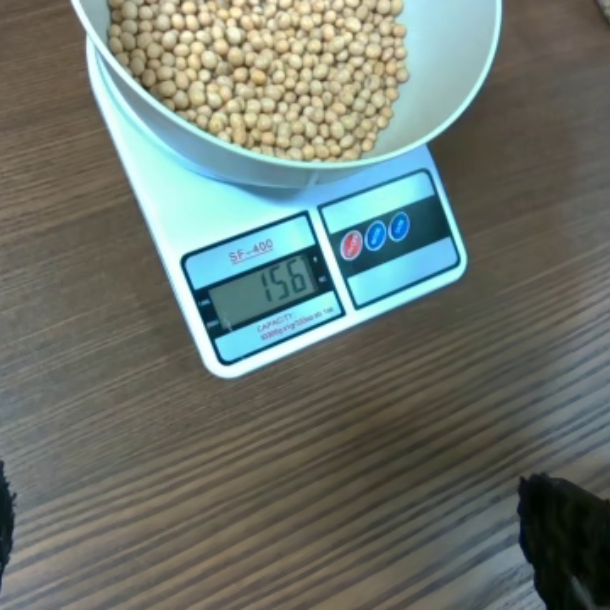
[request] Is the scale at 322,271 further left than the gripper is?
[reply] Nope
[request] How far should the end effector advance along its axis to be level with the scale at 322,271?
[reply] 18.1 cm
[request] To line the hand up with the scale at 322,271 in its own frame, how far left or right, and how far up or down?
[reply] Right 2.1 cm, then down 3.2 cm
